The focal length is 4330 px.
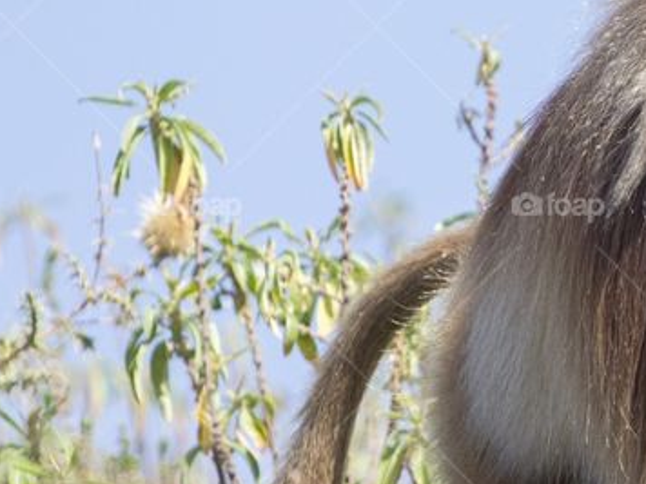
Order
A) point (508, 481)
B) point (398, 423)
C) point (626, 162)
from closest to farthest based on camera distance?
point (626, 162) → point (508, 481) → point (398, 423)

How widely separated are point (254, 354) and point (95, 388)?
1.51m

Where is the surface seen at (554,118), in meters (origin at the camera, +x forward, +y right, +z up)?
(9.07, 0.49, 0.26)

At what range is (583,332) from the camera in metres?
8.94

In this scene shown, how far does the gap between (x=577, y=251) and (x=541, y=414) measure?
795 millimetres

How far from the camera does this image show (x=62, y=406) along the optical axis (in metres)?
10.1

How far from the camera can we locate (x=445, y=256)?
36.4 ft

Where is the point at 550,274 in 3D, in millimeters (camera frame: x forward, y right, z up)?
(9066, 478, -69)

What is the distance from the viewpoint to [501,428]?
9.98m

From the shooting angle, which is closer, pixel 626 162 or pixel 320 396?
pixel 626 162

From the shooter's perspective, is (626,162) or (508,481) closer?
(626,162)

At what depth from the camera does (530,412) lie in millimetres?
9668

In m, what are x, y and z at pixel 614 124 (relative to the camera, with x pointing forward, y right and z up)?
(8.59, 0.58, 0.23)

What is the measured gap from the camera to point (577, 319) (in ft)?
29.4

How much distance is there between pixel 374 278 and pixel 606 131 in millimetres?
2755

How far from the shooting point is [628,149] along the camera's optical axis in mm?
8583

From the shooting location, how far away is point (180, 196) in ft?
37.8

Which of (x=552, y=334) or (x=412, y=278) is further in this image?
(x=412, y=278)

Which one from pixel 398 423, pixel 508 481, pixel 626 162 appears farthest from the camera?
pixel 398 423

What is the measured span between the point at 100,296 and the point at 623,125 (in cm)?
297

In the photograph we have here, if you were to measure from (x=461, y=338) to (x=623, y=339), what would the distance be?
4.75 ft

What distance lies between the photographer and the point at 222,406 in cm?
1217

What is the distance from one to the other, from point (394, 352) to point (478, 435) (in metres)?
2.11
